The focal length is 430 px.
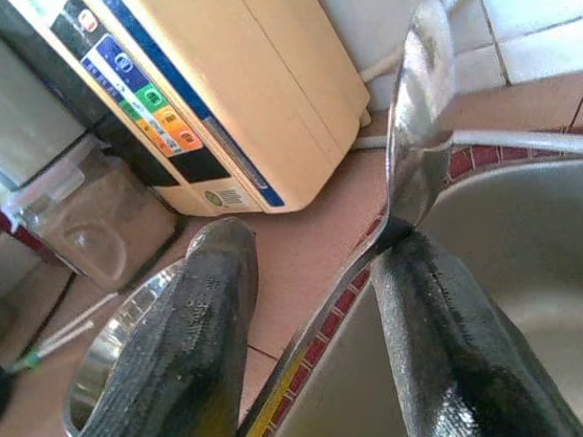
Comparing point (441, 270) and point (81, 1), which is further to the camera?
point (81, 1)

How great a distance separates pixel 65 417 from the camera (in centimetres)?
29.2

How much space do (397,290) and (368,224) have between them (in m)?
0.23

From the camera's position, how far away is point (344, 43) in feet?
1.27

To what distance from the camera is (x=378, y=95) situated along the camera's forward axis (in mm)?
409

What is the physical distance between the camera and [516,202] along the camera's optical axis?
28.6 centimetres

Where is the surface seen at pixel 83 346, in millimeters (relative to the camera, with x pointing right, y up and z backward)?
(-220, -135, -435)

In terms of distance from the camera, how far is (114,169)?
1.448ft

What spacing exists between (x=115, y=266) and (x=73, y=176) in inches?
4.04

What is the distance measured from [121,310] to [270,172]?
183 mm

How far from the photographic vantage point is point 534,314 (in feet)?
1.07

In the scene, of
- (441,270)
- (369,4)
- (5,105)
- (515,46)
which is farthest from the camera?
(5,105)

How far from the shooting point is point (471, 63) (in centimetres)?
33.4

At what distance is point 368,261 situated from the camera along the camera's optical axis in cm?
9.3

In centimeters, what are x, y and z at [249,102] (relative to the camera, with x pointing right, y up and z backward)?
(-3.0, 8.2, -29.2)

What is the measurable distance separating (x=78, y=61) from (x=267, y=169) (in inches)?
6.94

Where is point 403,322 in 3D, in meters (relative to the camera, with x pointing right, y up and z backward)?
(0.020, -0.018, -0.074)

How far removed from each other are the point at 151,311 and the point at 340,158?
298 millimetres

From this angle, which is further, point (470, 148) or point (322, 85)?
point (322, 85)

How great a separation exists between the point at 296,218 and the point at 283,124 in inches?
3.59

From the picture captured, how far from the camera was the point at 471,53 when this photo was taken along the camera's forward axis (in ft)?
1.08

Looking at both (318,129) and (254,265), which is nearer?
(254,265)

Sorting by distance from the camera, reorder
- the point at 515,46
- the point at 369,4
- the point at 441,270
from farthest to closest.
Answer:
the point at 369,4 → the point at 515,46 → the point at 441,270
